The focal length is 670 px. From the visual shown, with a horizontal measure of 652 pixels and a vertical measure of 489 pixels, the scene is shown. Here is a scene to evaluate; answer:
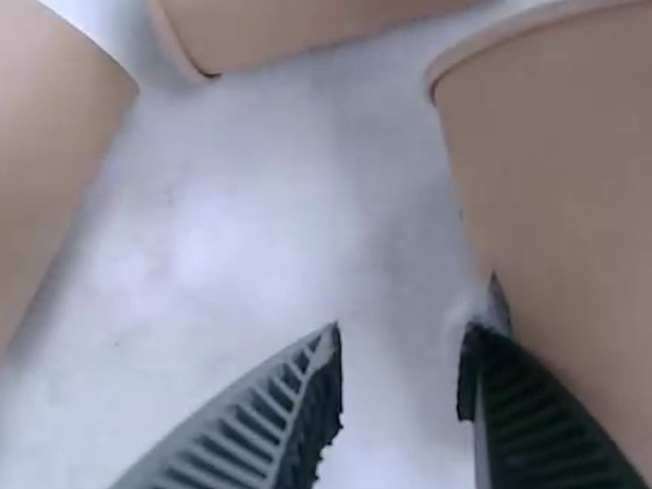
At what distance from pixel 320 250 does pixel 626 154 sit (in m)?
0.081

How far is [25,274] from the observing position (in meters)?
0.148

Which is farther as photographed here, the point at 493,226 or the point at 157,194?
the point at 157,194

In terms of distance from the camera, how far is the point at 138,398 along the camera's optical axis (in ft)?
0.555

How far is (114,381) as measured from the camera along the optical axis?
0.560 ft

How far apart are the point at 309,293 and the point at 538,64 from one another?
82 mm

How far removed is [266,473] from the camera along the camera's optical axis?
0.097m

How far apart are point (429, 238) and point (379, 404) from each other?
41 millimetres

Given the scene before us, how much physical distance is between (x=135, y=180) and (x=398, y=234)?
69 mm

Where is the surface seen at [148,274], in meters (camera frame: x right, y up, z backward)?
(-0.044, -0.007, -0.172)

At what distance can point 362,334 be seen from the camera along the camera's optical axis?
161 millimetres

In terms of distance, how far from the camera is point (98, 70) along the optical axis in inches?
5.68

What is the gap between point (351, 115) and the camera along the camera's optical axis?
16.6 centimetres

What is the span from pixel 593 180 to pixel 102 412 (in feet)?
0.420

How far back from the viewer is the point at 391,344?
6.27 inches

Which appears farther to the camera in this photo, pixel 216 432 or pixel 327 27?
pixel 327 27

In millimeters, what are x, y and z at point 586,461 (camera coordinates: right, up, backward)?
(37, -30, -94)

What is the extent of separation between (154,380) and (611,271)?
112 millimetres

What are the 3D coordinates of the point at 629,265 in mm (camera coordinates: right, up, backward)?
(47, -3, -102)

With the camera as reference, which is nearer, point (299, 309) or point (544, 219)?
point (544, 219)

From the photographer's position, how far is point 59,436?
0.172m
